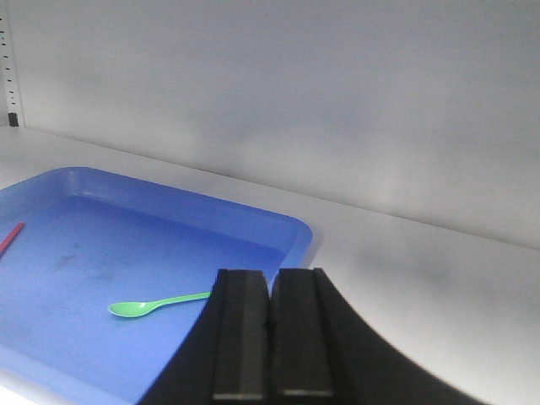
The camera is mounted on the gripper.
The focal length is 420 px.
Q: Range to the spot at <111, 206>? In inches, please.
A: Approximately 19.3 in
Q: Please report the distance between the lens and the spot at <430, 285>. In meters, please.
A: Approximately 0.404 m
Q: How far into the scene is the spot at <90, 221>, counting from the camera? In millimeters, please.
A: Approximately 456 mm
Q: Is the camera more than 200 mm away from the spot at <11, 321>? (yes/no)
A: Yes
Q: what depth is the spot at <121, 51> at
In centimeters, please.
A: Approximately 61.4 cm
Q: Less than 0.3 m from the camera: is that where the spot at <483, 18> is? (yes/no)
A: No
